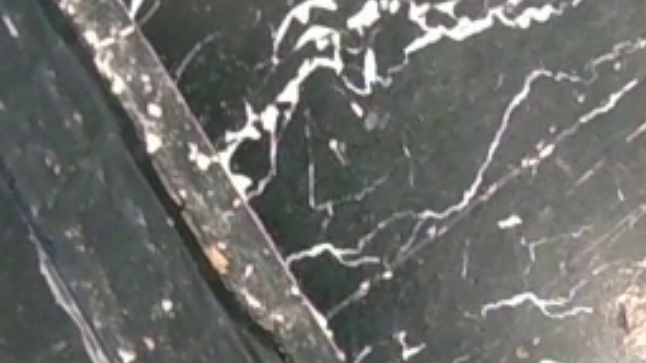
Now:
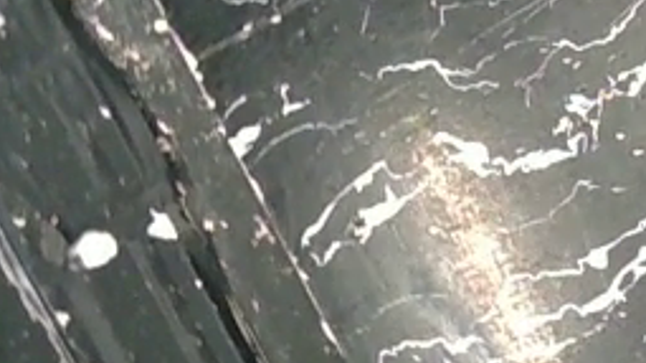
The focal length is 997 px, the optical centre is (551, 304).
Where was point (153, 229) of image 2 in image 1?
out of view
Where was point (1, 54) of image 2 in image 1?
[172, 333]
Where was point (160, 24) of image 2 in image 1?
[295, 289]
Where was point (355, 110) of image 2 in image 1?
[466, 348]
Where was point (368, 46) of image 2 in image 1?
[470, 289]
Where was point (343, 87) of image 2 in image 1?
[452, 328]
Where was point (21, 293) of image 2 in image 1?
out of view
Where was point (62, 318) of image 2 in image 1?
out of view
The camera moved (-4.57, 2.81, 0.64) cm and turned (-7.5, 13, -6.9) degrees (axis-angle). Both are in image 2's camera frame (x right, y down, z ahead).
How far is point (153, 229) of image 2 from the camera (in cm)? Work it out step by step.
Same point in image 1: out of view, so can't triangulate
Depth by eye: about 37.7 cm
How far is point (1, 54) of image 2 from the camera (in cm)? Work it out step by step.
Same point in image 1: (172, 333)
Lens distortion: too large to triangulate
Depth by eye: about 37.2 cm
